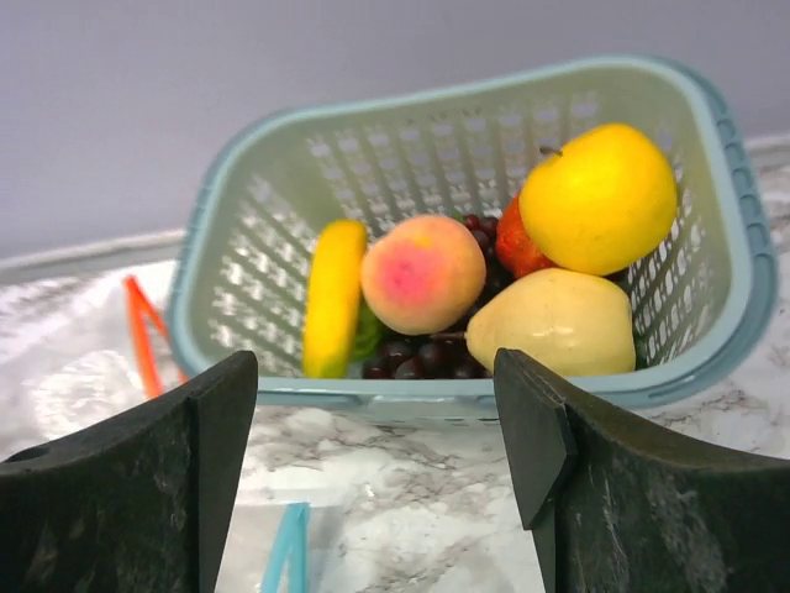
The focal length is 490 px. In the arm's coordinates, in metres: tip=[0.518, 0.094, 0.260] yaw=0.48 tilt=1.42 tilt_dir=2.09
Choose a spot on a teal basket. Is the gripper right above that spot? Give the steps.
Teal basket: pixel (247, 247)
Where the gripper would land: (483, 487)
Error right in the image ≈ -0.123 m
Error up in the image ≈ 0.138 m
Image right, in the arm's axes = (cos(yaw), sin(yaw)) = (cos(0.48), sin(0.48)) = (0.887, 0.462)
Image up, in the arm's axes = (-sin(yaw), cos(yaw)) = (-0.462, 0.887)
Move = error right · image right + error up · image up = -0.123 · (0.887, 0.462) + 0.138 · (-0.462, 0.887) = (-0.173, 0.066) m
Target = tip + move = (0.518, 0.094) + (-0.173, 0.066) = (0.345, 0.160) m
Distance to move = √((-0.173)² + 0.066²) = 0.185 m
Lined up (within 0.02 m)? 0.185 ≥ 0.02, so no
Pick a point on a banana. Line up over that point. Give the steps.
Banana: pixel (333, 297)
Where the gripper would land: (483, 487)
Error right in the image ≈ -0.072 m
Error up in the image ≈ 0.107 m
Image right, in the arm's axes = (cos(yaw), sin(yaw)) = (cos(0.48), sin(0.48)) = (0.887, 0.462)
Image up, in the arm's axes = (-sin(yaw), cos(yaw)) = (-0.462, 0.887)
Move = error right · image right + error up · image up = -0.072 · (0.887, 0.462) + 0.107 · (-0.462, 0.887) = (-0.113, 0.062) m
Target = tip + move = (0.518, 0.094) + (-0.113, 0.062) = (0.405, 0.156) m
Distance to move = √((-0.113)² + 0.062²) = 0.129 m
Lined up before the move (within 0.02 m)? 0.129 ≥ 0.02, so no
